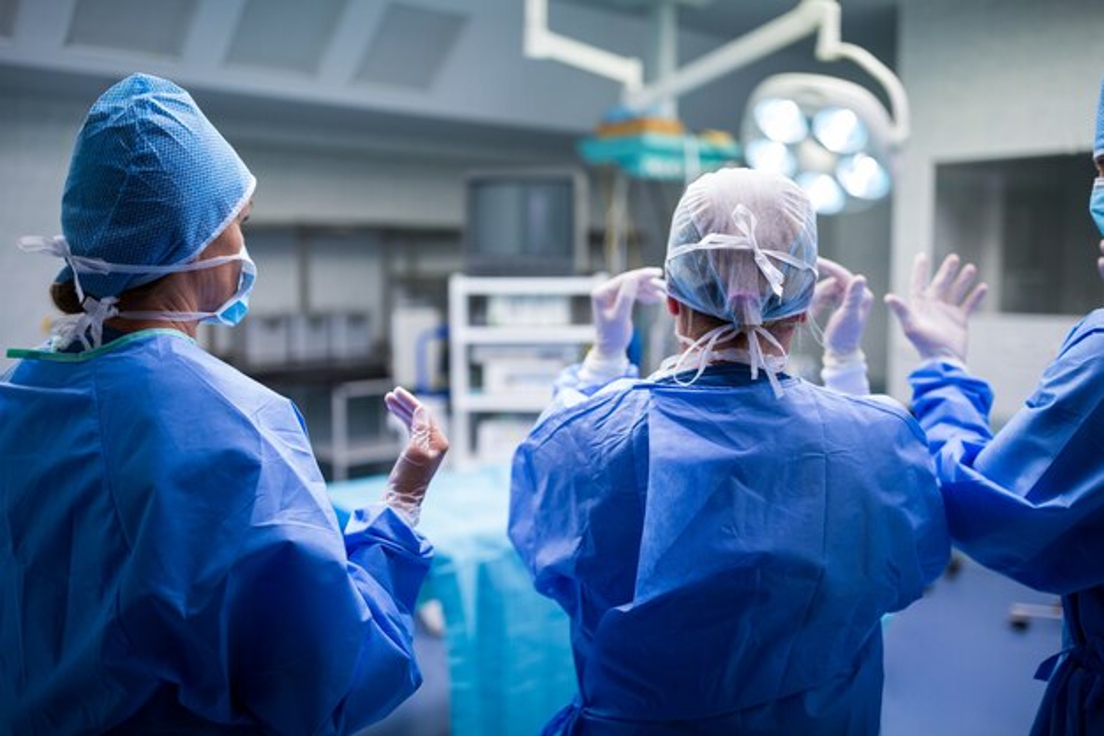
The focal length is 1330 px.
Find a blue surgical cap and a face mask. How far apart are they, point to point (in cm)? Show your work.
Blue surgical cap: at (149, 182), depth ≈ 150.0 cm
Face mask: at (110, 302), depth ≈ 151.2 cm
Gap across the image ≈ 14.2 cm
Depth gap = 151.2 - 150.0 = 1.2 cm
Distance = √(gap across the image² + depth gap²) = √(14.2² + 1.2²) = 14.3 cm
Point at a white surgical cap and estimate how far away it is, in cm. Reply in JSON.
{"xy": [743, 247], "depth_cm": 157.6}
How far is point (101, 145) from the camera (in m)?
1.506
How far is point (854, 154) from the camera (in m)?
2.268
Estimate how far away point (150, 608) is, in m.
1.405
